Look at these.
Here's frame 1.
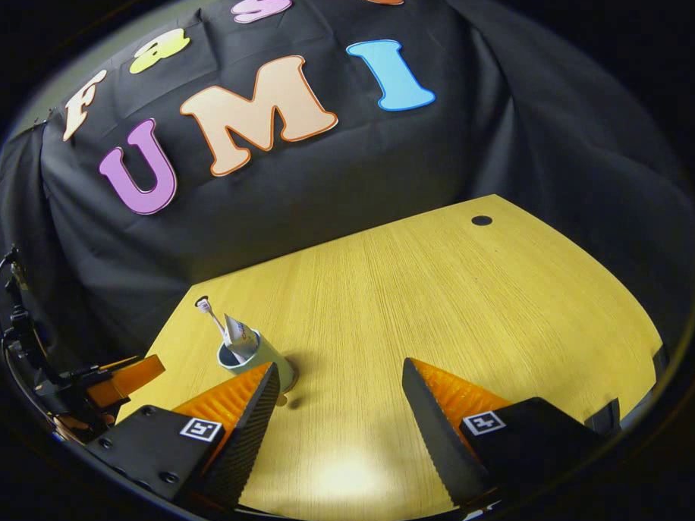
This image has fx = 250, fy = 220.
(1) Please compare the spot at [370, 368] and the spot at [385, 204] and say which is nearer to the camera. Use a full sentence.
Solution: Between the spot at [370, 368] and the spot at [385, 204], the lens is nearest to the spot at [370, 368].
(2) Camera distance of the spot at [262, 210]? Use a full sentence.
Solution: Relative to the camera, the spot at [262, 210] sits at a depth of 62.3 cm.
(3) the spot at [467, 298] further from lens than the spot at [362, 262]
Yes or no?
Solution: no
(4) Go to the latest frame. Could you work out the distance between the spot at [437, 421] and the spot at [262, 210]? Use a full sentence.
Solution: The spot at [262, 210] lies at a distance from the spot at [437, 421] of about 65.3 cm.
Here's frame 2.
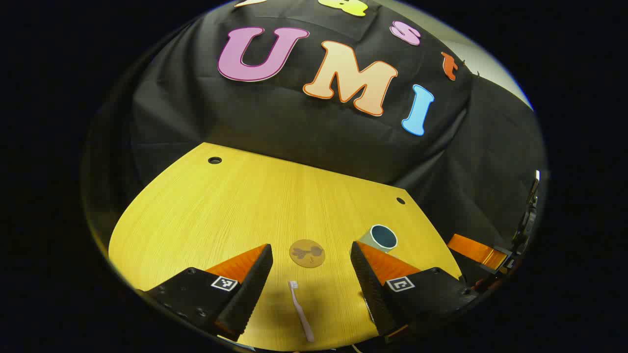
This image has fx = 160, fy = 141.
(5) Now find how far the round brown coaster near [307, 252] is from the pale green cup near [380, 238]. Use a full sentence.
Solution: The Euclidean distance from the pale green cup near [380, 238] to the round brown coaster near [307, 252] measures 17.0 cm.
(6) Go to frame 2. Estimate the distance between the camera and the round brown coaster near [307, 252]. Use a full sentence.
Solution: The distance between the lens and the round brown coaster near [307, 252] is 32.0 cm.
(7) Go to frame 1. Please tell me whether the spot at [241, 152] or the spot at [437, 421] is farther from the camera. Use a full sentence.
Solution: Comparing the spot at [241, 152] with the spot at [437, 421], the object at greater depth is the spot at [241, 152].
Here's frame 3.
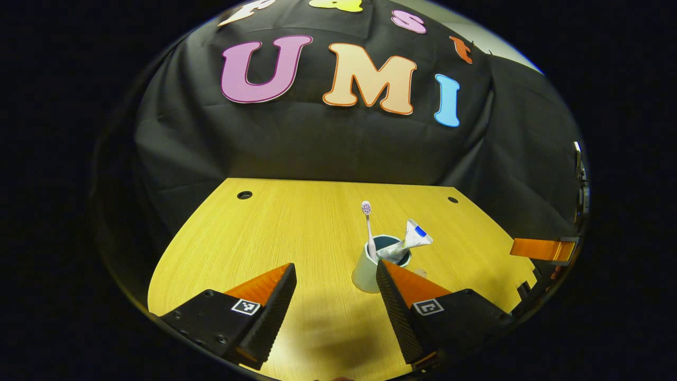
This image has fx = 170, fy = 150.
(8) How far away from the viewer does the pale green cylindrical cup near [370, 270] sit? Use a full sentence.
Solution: The range from the camera to the pale green cylindrical cup near [370, 270] is 22.9 cm.
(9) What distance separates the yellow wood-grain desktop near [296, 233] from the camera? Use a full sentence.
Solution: The yellow wood-grain desktop near [296, 233] is at a depth of 39.1 cm.
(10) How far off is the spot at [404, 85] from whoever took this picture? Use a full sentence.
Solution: From the viewpoint of this photo, the spot at [404, 85] is 45.9 cm away.
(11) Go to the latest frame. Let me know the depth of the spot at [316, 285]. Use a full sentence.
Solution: The camera sees the spot at [316, 285] at a depth of 26.6 cm.
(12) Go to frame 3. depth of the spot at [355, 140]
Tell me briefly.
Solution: The depth of the spot at [355, 140] is 57.3 cm.
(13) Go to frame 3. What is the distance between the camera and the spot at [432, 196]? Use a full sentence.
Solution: Judging by eye, the spot at [432, 196] is 67.9 cm from the camera.
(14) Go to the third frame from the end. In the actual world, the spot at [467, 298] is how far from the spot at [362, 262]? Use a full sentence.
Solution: The segment joining the spot at [467, 298] and the spot at [362, 262] has a length of 25.4 cm.
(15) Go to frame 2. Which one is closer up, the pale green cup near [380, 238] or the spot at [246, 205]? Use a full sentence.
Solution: Depth-wise, of the pale green cup near [380, 238] and the spot at [246, 205], the nearer is the pale green cup near [380, 238].
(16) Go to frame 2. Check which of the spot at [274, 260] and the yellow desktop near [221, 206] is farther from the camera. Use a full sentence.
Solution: Of the spot at [274, 260] and the yellow desktop near [221, 206], the one with the larger depth is the yellow desktop near [221, 206].
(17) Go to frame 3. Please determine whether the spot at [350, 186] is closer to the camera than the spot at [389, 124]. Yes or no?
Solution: no
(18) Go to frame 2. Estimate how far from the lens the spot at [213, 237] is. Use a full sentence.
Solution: From where the picture was taken, the spot at [213, 237] is about 26.7 cm away.
